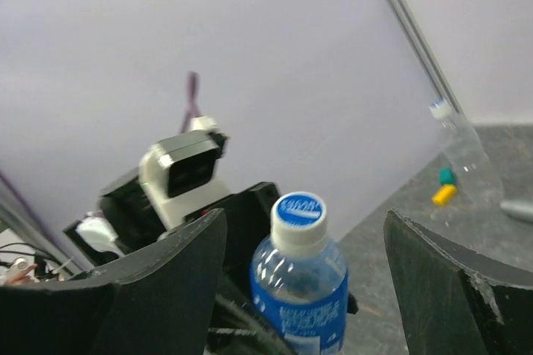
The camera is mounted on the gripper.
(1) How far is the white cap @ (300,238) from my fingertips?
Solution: About 2.1 cm from the white cap @ (300,238).
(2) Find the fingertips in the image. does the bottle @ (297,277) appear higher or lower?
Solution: The bottle @ (297,277) is lower in the image.
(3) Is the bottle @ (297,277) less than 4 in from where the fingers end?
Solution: yes
